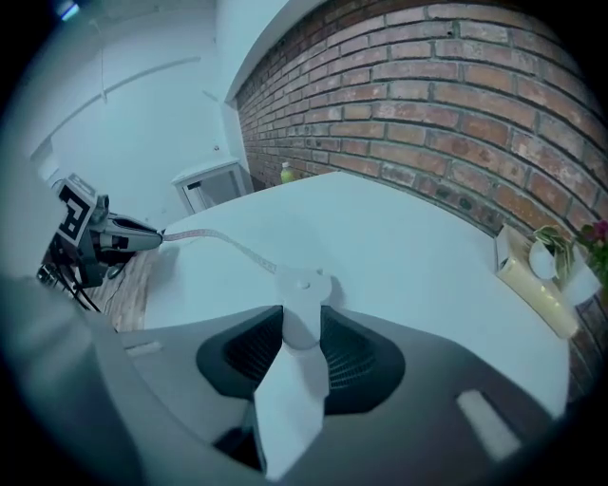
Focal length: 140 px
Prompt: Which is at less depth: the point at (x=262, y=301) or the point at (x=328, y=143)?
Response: point at (x=262, y=301)

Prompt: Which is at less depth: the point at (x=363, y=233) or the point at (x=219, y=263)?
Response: point at (x=219, y=263)

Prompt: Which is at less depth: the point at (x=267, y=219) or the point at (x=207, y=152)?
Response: point at (x=267, y=219)

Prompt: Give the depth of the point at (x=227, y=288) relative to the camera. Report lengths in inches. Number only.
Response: 6.6

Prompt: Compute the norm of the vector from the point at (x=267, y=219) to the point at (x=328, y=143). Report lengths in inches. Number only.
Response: 17.5

